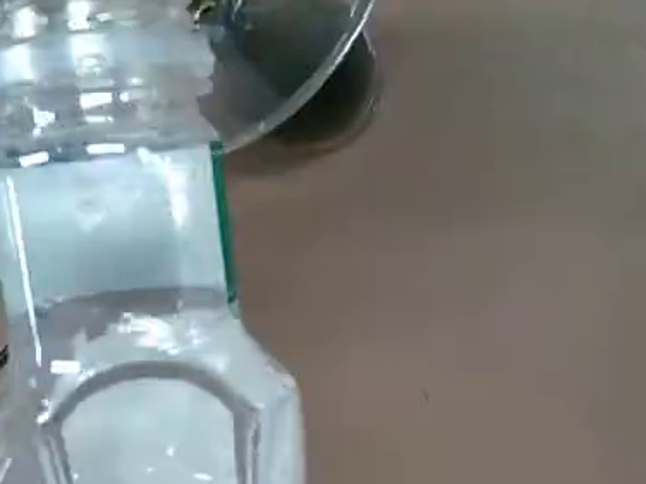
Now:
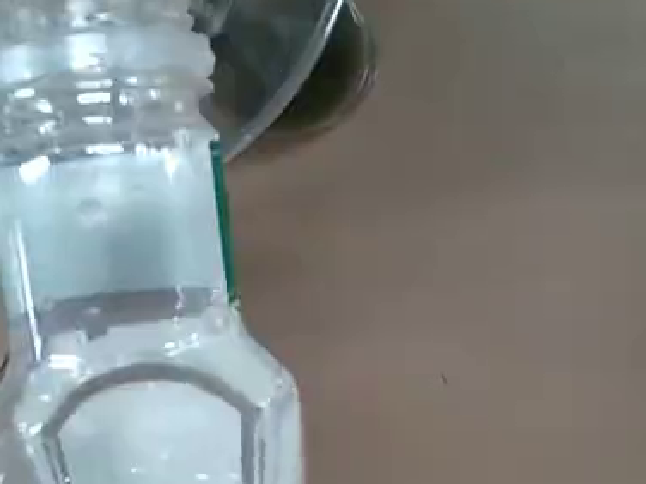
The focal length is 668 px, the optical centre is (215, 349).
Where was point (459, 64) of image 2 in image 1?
[463, 99]
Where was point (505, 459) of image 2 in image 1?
[484, 482]
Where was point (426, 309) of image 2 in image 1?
[417, 331]
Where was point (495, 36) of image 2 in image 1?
[498, 76]
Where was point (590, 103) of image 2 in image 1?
[583, 145]
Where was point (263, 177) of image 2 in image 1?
[269, 192]
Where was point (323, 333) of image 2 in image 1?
[316, 348]
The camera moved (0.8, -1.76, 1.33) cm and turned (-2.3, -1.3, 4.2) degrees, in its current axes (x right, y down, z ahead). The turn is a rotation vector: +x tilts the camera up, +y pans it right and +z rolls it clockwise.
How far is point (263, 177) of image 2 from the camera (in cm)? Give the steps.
In image 1: (269, 192)
Lens distortion: small
With the camera's turn undone = (269, 192) rotated by (2.3, 1.3, -4.2) degrees = (272, 159)
Shift in y = 159 - 177 = -18 px
Pixels from centre = 159 - 349 = -190 px
Depth = (focal length * move down - pixels from centre * move ahead) / shift = (668 * (-1.76) - (-190) * 1.33) / (-18) = (-1175.68 - (-252.7)) / (-18) = -922.98 / (-18) = 51.3 cm
